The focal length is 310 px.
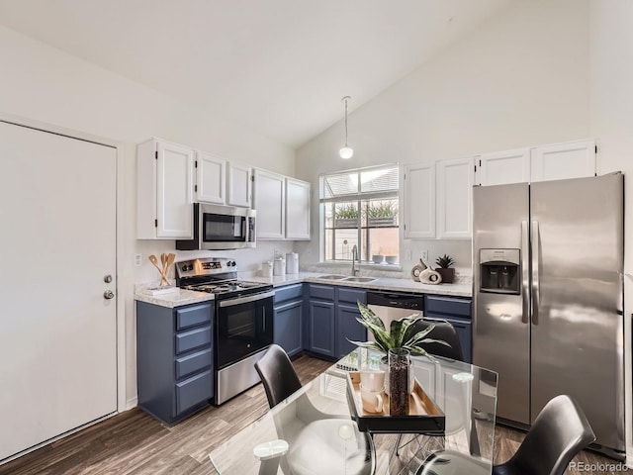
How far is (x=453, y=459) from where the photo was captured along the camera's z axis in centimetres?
130

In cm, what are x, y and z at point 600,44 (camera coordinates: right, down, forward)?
(234, -159, 253)

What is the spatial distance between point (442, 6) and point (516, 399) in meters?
3.46

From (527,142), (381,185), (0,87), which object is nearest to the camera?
(0,87)

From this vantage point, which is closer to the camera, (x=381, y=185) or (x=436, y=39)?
(x=436, y=39)

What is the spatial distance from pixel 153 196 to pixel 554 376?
3371mm

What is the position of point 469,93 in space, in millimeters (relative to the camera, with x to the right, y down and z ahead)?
(1680, -1582, 3367)

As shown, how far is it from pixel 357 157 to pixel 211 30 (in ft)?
7.46

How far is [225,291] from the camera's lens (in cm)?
273

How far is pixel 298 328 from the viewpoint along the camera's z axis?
3646mm

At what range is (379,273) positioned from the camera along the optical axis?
3934 millimetres

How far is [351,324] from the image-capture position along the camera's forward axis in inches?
133

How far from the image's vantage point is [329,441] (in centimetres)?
133

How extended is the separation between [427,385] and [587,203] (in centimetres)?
171

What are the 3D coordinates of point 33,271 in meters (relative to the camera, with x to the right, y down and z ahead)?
(-1.99, 0.24, 2.15)

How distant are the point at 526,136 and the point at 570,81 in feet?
1.85

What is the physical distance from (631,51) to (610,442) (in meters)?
2.58

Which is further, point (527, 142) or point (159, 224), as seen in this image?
point (527, 142)

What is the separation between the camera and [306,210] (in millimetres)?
4391

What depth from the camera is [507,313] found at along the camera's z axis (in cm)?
236

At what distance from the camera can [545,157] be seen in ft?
8.44

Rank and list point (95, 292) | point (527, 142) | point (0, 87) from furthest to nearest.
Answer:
point (527, 142)
point (95, 292)
point (0, 87)

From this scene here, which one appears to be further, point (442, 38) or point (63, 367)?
point (442, 38)
